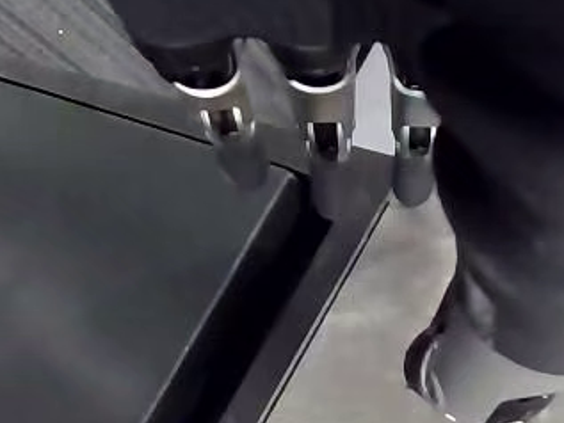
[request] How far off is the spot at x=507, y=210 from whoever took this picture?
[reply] The camera is 67 millimetres from the spot at x=507, y=210.
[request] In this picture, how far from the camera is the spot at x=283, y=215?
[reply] Looks like 216 millimetres.
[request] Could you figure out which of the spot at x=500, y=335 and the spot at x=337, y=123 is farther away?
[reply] I'd go with the spot at x=337, y=123.
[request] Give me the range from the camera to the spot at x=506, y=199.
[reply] Somewhere near 66 millimetres.
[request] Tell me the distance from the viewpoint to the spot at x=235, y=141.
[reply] Approximately 170 millimetres.
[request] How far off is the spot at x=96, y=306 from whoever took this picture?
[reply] I'd say 260 millimetres.
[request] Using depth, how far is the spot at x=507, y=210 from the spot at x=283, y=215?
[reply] About 152 millimetres.
